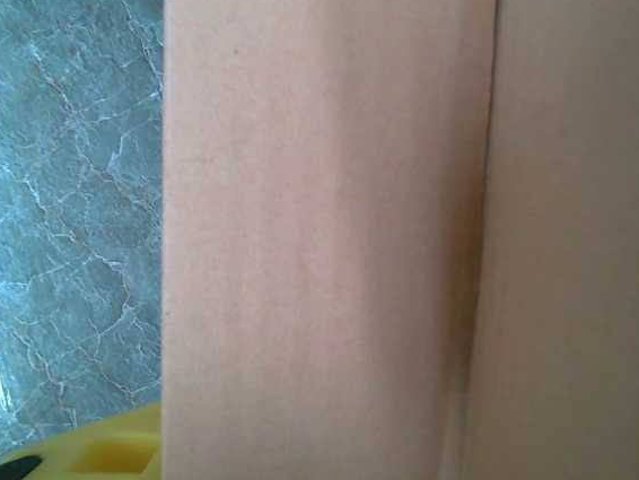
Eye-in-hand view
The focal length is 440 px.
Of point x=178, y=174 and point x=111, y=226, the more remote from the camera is point x=111, y=226.
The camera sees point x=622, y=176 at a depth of five centimetres.
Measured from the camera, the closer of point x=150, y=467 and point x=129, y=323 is point x=150, y=467.
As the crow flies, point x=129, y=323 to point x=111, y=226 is three centimetres.
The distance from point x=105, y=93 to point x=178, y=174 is eleven centimetres.
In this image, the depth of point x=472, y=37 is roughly five centimetres.
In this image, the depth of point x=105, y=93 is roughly fourteen centimetres.
